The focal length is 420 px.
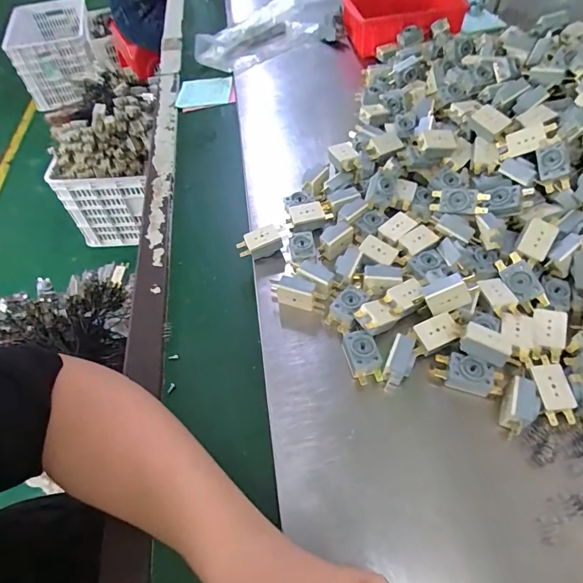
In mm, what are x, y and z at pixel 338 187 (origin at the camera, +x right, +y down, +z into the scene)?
(57, -125, 503)

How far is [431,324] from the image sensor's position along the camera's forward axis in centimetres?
38.6

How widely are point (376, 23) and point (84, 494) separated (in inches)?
31.42

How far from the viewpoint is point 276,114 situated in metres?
0.636

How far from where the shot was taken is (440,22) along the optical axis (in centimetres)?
70.2

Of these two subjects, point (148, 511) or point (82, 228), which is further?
point (82, 228)

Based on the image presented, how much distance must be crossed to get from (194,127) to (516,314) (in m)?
0.558

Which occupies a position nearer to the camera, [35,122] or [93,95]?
[93,95]

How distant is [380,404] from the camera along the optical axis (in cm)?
36.6

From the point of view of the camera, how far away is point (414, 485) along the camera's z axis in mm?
323

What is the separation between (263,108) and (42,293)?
648 millimetres

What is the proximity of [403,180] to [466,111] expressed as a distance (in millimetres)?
115

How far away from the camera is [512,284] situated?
0.411 m

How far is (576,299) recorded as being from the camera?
1.347 ft

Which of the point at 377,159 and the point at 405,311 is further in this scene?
the point at 377,159

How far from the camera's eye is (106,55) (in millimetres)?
2088

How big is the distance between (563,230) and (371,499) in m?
0.323

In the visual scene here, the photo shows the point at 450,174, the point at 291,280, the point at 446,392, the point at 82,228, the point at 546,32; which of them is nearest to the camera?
the point at 446,392

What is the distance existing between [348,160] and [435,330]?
0.239m

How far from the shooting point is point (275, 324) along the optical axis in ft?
1.386

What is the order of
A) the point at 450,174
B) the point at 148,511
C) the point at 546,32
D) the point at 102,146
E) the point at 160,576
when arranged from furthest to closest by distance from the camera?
the point at 102,146, the point at 546,32, the point at 450,174, the point at 160,576, the point at 148,511

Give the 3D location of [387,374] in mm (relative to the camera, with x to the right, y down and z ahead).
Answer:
(83, 72, 362)

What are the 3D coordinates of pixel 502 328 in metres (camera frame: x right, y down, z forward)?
(0.194, 0.034, 0.383)
